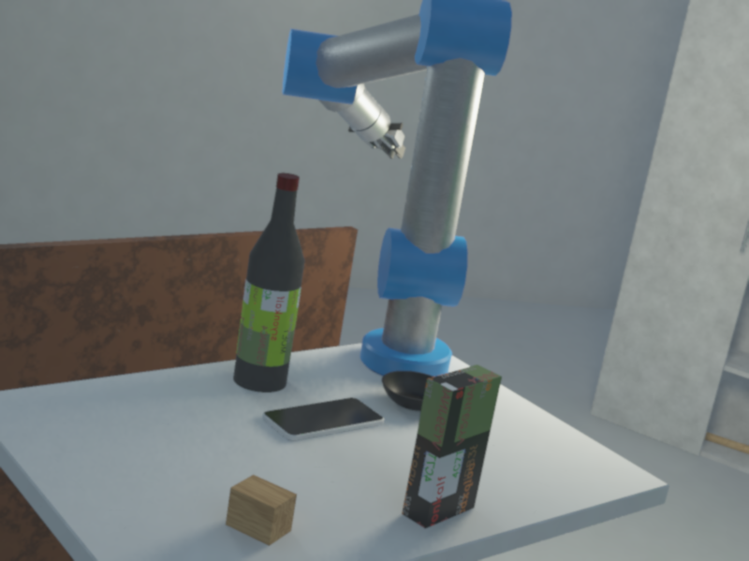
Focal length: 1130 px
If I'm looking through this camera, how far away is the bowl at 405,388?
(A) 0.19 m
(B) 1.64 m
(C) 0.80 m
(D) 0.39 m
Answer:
B
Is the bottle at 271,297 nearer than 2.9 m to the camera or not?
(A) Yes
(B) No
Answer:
A
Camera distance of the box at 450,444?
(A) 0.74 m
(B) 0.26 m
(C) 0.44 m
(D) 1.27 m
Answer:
D
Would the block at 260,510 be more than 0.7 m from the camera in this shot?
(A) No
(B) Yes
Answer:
B
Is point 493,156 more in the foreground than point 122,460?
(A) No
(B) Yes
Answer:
A
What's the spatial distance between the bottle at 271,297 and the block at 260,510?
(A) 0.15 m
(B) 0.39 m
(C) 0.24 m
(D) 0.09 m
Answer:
B
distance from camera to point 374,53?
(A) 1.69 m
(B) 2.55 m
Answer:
A
